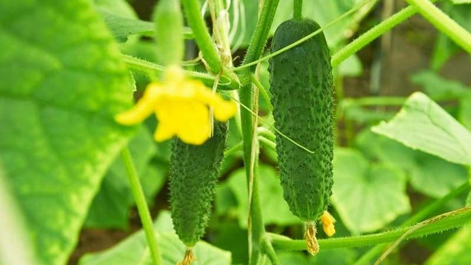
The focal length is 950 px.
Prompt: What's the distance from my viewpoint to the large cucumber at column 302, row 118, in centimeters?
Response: Around 51.3 centimeters.

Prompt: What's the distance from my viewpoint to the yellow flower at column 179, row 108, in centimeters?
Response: Around 36.4 centimeters.

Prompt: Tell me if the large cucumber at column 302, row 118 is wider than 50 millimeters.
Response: nope

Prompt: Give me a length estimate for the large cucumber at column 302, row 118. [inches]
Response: My estimate is 4.3 inches.

